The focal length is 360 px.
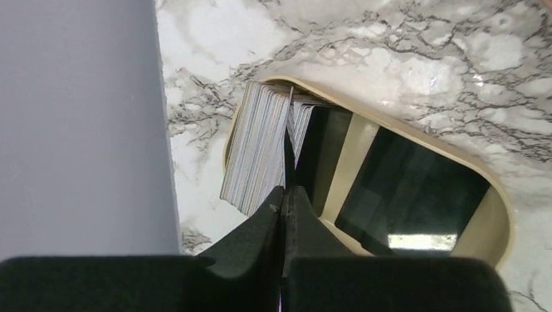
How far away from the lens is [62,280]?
3.4 cm

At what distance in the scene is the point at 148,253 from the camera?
0.386 metres

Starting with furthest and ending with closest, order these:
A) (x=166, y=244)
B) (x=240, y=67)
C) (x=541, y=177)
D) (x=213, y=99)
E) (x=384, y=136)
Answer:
(x=166, y=244), (x=213, y=99), (x=240, y=67), (x=384, y=136), (x=541, y=177)

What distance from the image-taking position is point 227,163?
250 mm

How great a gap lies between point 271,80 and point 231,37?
0.088 meters

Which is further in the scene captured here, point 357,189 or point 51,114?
point 51,114

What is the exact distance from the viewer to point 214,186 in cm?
33.8

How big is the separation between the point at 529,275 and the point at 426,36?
0.525ft

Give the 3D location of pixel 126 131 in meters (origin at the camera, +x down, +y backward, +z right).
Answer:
(-0.025, -0.374, -0.150)

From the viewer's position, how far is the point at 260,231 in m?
0.095

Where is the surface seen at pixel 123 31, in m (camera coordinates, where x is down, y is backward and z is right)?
(-0.126, -0.374, -0.154)

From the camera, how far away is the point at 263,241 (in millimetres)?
88

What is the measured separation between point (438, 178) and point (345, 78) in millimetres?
95

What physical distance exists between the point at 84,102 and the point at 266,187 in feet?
0.702

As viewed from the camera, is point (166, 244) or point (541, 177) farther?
point (166, 244)

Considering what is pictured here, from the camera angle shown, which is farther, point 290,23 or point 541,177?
point 290,23

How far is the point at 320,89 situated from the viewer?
0.787ft

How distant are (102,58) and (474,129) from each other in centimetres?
33.2

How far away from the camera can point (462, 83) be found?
21.4 cm

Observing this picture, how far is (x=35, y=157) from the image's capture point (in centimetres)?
30.8

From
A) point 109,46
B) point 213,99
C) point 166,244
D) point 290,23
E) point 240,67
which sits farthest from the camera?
point 166,244

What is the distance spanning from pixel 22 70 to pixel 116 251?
178 mm

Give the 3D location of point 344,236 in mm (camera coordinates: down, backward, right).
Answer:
(59, -265, 51)
